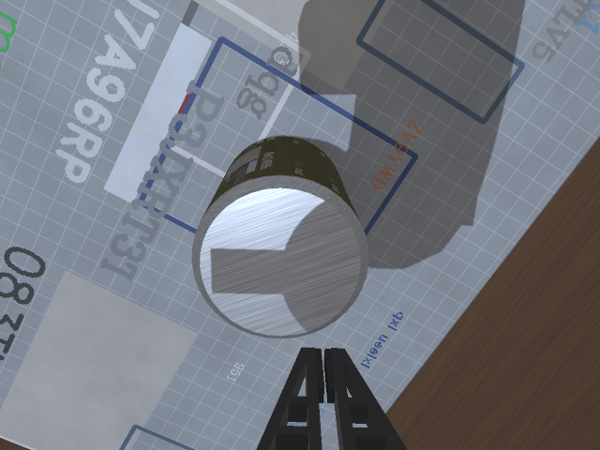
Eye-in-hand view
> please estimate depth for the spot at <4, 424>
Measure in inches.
It's about 13.9 in away.
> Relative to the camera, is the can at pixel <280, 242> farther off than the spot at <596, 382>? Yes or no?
No
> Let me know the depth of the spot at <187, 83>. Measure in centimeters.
27.8 cm, roughly.
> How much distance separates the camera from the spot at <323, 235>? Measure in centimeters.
It's 19.3 cm away.
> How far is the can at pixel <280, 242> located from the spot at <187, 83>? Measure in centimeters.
Roughly 13.5 cm.
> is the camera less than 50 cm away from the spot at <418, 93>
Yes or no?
Yes
